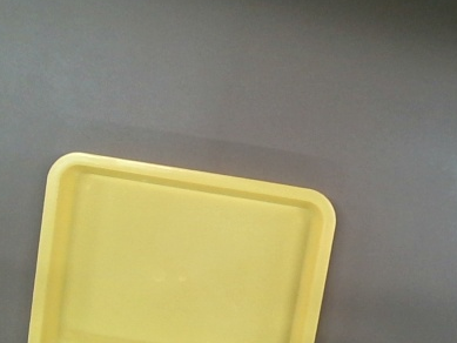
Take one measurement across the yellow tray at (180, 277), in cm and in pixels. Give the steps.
True size: about 33.0 cm
Edge pixels: (37, 259), (319, 302)
Size in pixels = sqrt((319 - 37)^2 + (302 - 259)^2) = 285 px
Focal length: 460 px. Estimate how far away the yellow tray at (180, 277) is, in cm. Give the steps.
Distance = focal length * true size / size in pixels = 460 * 33.0 / 285 = 53.3 cm
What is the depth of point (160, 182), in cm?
54.1
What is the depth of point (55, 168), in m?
0.513
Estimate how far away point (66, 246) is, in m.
0.546
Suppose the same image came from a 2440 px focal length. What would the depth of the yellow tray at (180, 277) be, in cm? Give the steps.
Distance = focal length * true size / size in pixels = 2440 * 33.0 / 285 = 282.5 cm
